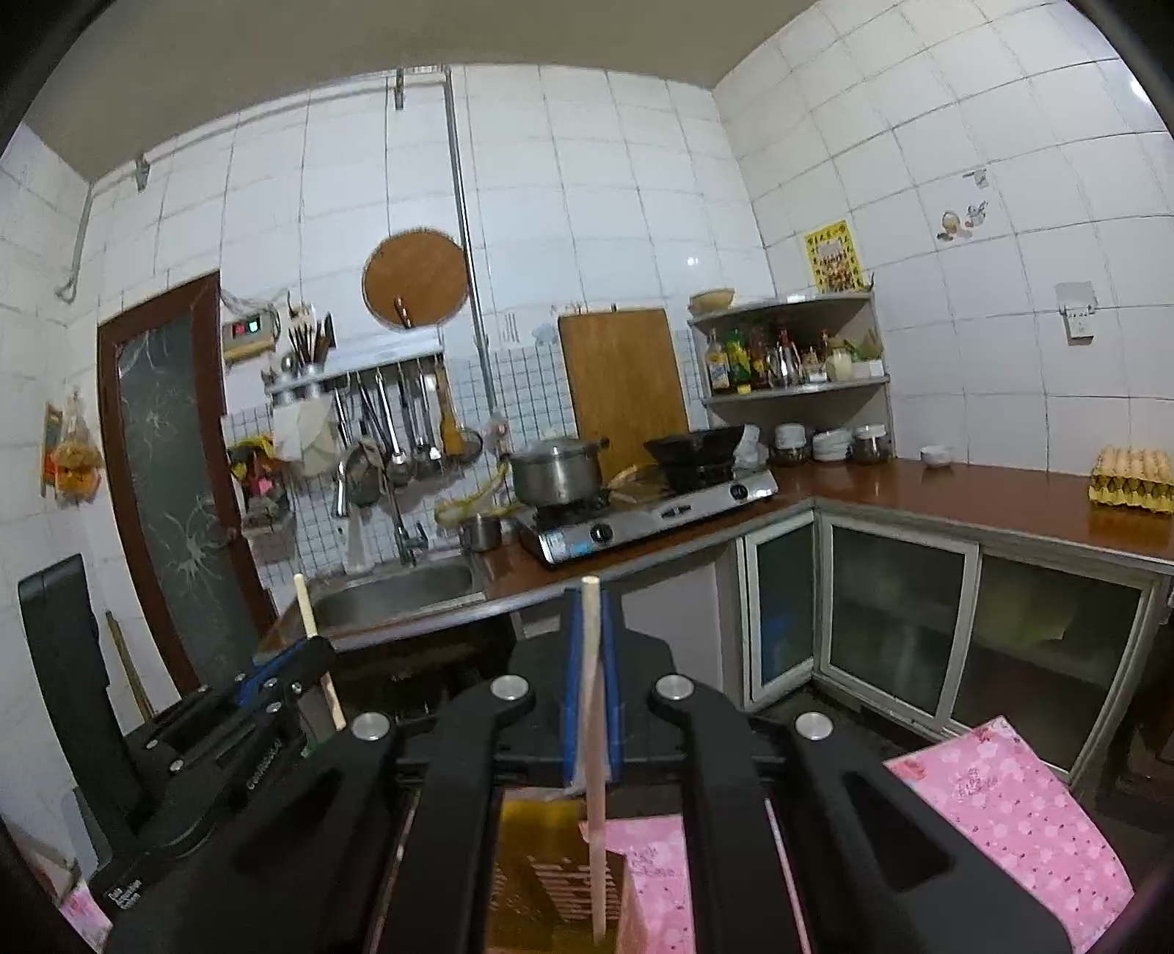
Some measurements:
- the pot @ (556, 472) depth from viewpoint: 117 centimeters.
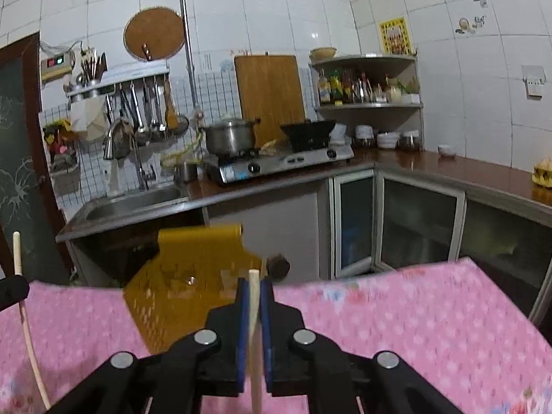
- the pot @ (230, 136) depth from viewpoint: 123 centimeters.
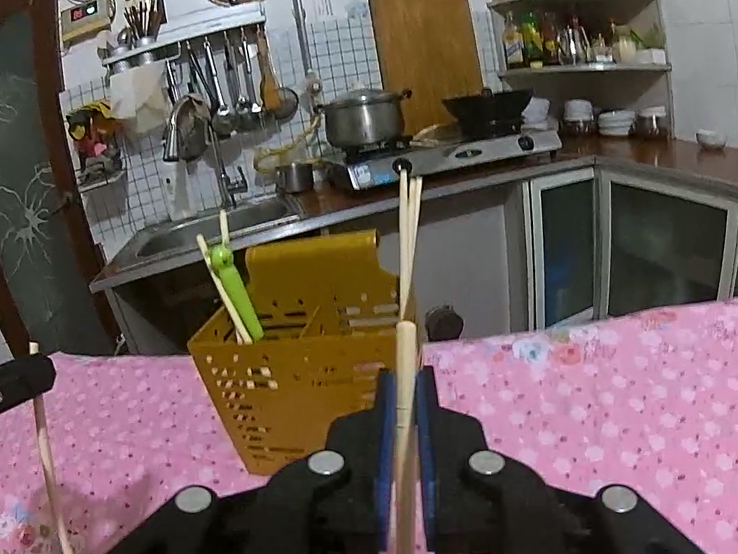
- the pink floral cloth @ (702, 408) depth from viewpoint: 28 centimeters.
